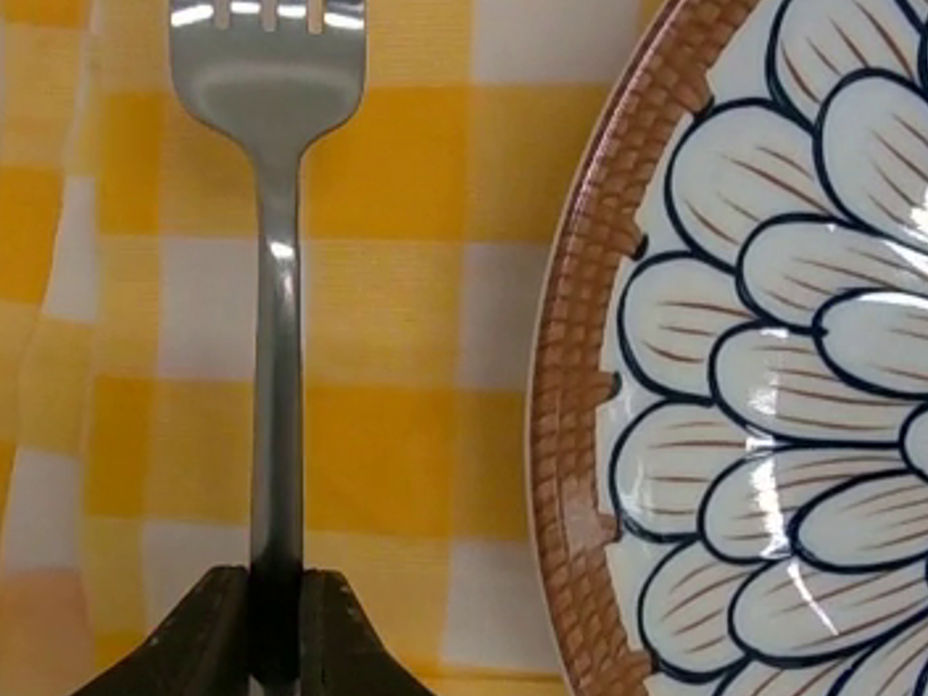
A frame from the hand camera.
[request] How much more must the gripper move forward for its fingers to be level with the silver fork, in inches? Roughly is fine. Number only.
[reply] 2
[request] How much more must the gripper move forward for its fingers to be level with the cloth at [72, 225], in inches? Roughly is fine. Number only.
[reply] 3
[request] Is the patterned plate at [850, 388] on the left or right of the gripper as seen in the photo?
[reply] right
